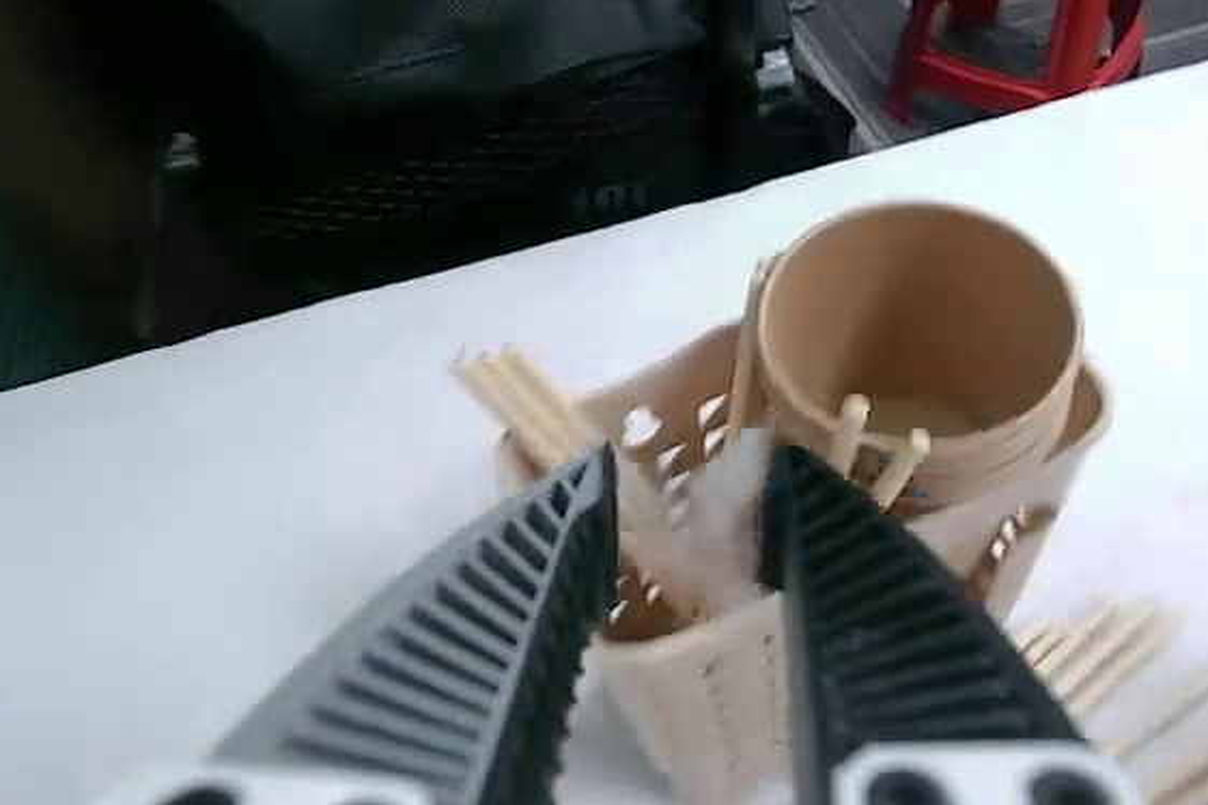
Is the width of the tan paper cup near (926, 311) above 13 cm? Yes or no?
No
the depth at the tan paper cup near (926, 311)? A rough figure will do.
Estimated at 26 cm.
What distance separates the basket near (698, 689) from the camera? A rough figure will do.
About 25 cm from the camera.
